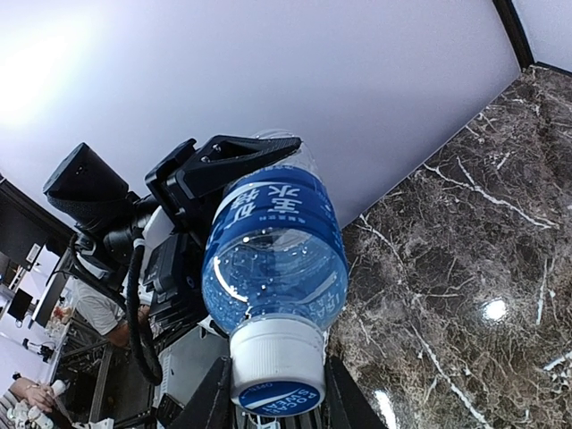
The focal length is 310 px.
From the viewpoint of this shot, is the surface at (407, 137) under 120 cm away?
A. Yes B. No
A. Yes

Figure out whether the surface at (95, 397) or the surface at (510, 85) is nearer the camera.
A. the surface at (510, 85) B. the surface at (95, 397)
A. the surface at (510, 85)

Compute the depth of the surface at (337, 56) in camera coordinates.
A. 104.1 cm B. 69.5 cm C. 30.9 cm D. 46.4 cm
D. 46.4 cm

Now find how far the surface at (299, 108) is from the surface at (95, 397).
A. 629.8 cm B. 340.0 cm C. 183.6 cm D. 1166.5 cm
B. 340.0 cm

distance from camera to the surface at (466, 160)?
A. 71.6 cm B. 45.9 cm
B. 45.9 cm

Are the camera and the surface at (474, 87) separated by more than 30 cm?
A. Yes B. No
A. Yes

